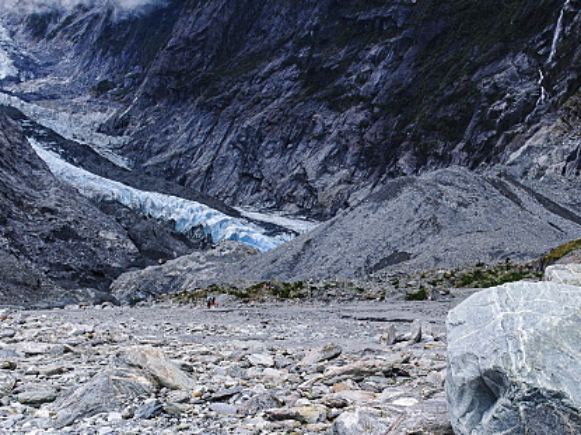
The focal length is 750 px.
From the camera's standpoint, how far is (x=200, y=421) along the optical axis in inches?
404

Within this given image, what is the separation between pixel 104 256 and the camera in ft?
250

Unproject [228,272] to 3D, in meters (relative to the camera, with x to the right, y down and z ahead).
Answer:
(-4.39, 4.24, 57.70)

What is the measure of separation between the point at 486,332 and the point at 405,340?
13.3m

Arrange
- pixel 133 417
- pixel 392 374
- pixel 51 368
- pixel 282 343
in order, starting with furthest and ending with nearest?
1. pixel 282 343
2. pixel 51 368
3. pixel 392 374
4. pixel 133 417

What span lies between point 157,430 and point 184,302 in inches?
1455

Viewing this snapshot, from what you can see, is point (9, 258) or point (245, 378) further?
point (9, 258)

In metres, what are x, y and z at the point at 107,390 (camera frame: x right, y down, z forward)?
(-2.66, 2.61, 11.54)

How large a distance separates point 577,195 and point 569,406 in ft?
232

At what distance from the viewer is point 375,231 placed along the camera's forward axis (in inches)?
2232

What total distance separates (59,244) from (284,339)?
56.8m

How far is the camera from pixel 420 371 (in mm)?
12808

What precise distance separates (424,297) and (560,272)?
25011mm

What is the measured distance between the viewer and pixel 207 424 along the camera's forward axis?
10087mm

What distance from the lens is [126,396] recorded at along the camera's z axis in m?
11.3

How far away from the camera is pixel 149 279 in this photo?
61.3m

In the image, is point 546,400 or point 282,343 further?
point 282,343

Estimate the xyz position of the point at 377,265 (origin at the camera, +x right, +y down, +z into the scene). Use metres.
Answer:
(6.15, 3.39, 52.48)

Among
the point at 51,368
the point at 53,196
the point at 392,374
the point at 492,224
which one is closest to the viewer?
the point at 392,374

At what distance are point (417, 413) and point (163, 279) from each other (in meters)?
56.4

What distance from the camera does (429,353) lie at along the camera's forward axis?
15.2 m

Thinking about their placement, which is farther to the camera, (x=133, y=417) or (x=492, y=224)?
(x=492, y=224)

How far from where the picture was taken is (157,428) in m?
10.1
